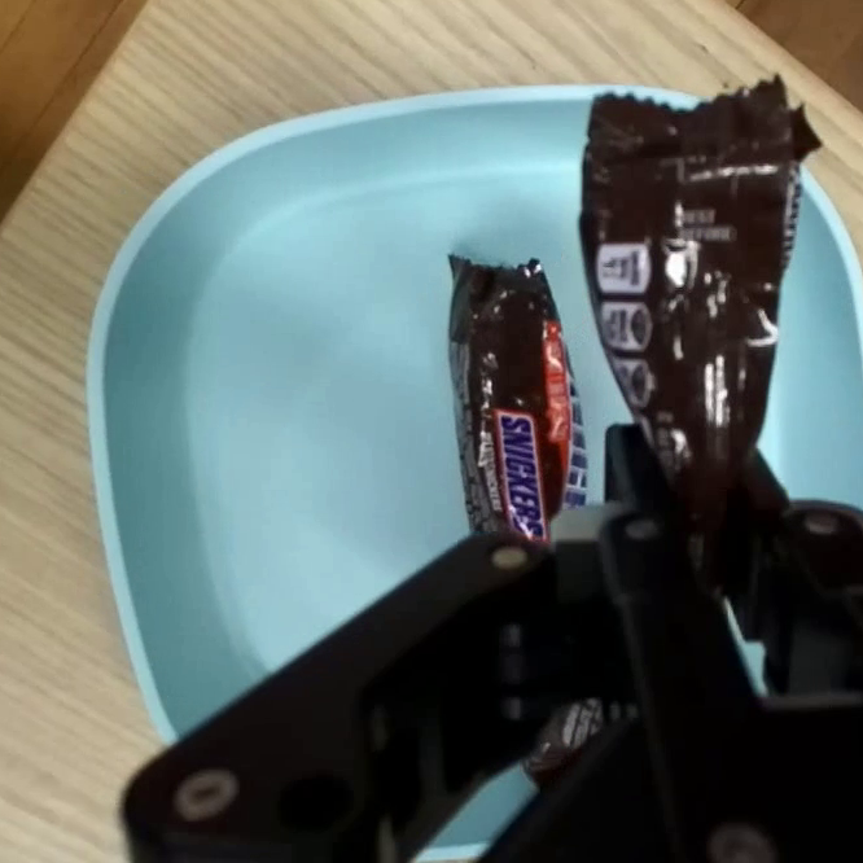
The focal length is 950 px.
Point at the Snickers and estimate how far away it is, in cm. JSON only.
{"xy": [511, 424], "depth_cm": 22.1}
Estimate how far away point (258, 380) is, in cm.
24.3
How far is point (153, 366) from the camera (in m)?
0.227
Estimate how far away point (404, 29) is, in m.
0.235
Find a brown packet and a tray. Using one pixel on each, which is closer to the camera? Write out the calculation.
Brown packet: pixel (686, 293), depth ≈ 13.6 cm
Tray: pixel (305, 385), depth ≈ 24.5 cm
Compare the depths: 13.6 < 24.5
Closer to the camera: brown packet
